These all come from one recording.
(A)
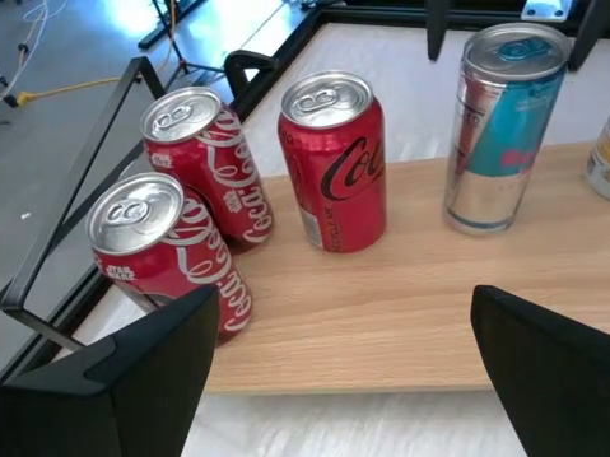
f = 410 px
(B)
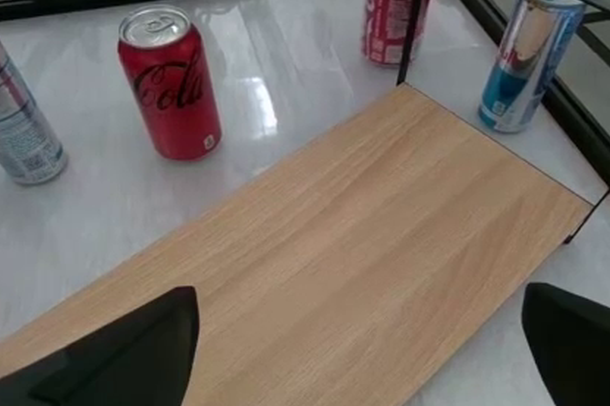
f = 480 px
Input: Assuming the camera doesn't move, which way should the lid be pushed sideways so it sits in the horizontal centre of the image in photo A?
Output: right
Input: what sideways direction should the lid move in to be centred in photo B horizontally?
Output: right
